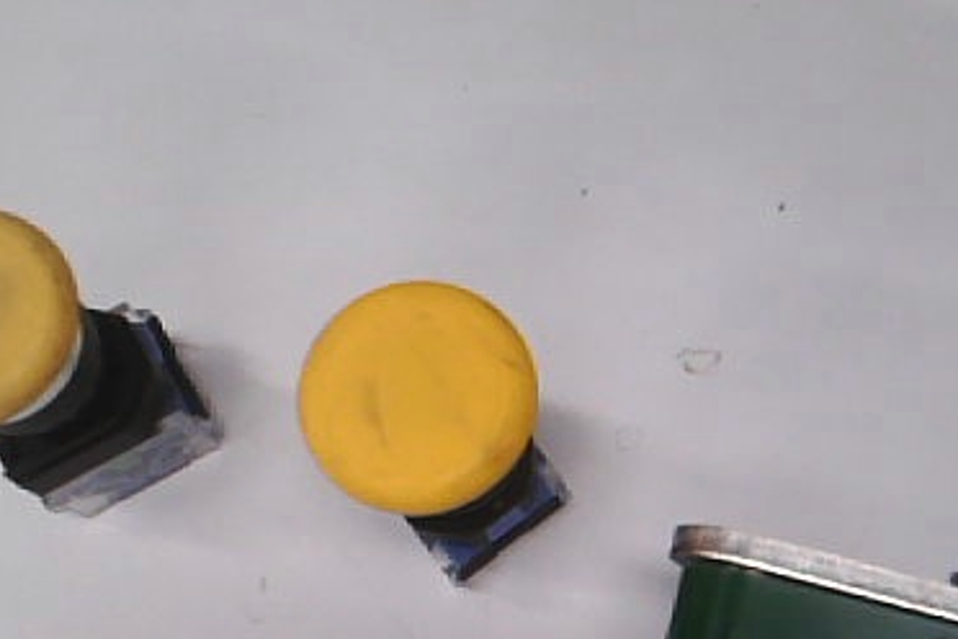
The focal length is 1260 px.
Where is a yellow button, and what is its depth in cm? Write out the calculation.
Location: (418, 374)
Edges: (300, 399), (536, 399)
Span in pixels = 536 - 300 = 236 px
Real span: about 3.7 cm
Depth = focal length * real span / span in pixels = 1260 * 3.7 / 236 = 19.8 cm
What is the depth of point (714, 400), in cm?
27.1
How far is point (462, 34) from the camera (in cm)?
29.7
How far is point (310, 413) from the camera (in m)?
0.195
